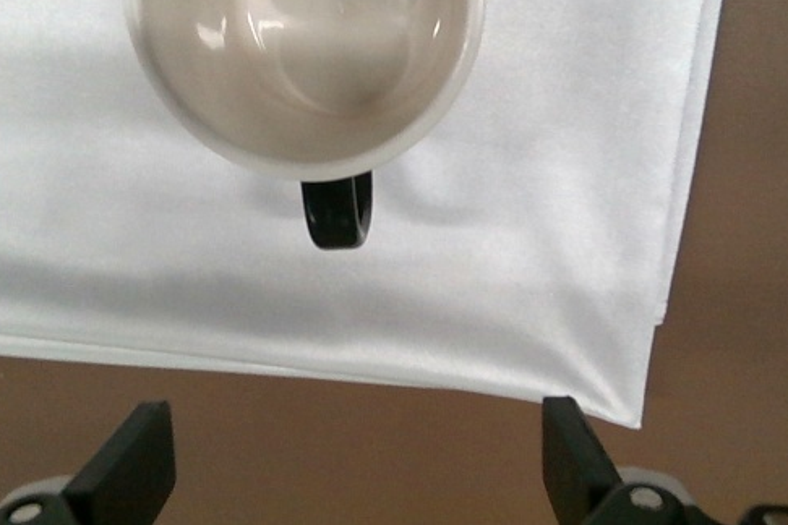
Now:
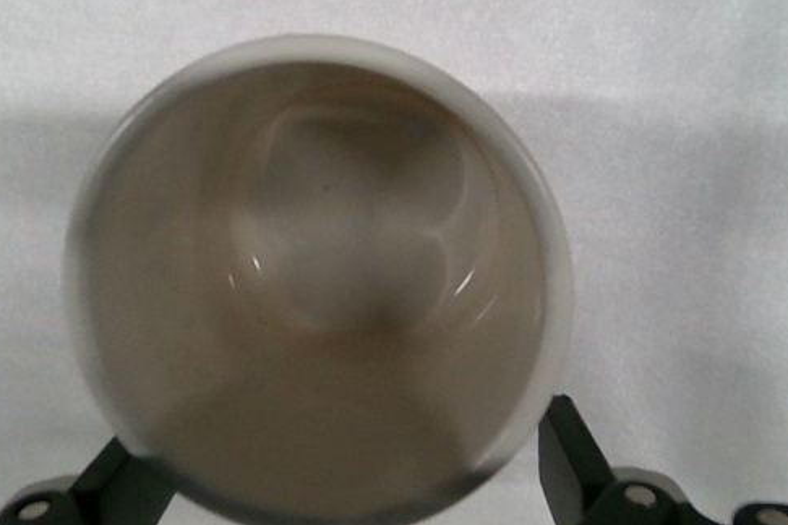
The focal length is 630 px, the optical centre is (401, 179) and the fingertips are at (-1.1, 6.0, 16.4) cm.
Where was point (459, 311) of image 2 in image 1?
[419, 81]
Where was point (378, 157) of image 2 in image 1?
out of view
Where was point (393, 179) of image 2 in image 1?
out of view
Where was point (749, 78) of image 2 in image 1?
out of view
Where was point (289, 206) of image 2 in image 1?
out of view
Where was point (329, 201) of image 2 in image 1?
out of view
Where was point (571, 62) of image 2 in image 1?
out of view
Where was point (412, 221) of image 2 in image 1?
[383, 9]
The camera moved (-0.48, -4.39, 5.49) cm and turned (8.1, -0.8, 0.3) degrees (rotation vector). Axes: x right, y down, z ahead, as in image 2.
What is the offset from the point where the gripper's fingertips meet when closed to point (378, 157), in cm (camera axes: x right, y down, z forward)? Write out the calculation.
Same point in image 1: out of view, so can't triangulate
Depth ~ 17.7 cm
Right of the camera = (x - centre x) * depth / focal length = (378 - 401) * 17.7 / 630 = -0.6 cm
Down from the camera = (y - centre y) * depth / focal length = (157 - 179) * 17.7 / 630 = -0.6 cm
From the fingertips = (right, down, depth) - fingertips = (-0.6, -0.6, 17.7) - (-1.1, 6.0, 16.4) = (0.5, -6.6, 1.3) cm
Between the fingers? no
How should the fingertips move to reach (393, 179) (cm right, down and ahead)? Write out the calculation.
Same point in image 1: out of view, so can't triangulate
Depth ~ 17.7 cm
Right of the camera = (x - centre x) * depth / focal length = (393 - 401) * 17.7 / 630 = -0.2 cm
Down from the camera = (y - centre y) * depth / focal length = (179 - 179) * 17.7 / 630 = 0.0 cm
From the fingertips = (right, down, depth) - fingertips = (-0.2, 0.0, 17.7) - (-1.1, 6.0, 16.4) = (0.9, -6.0, 1.3) cm
Between the fingers? no
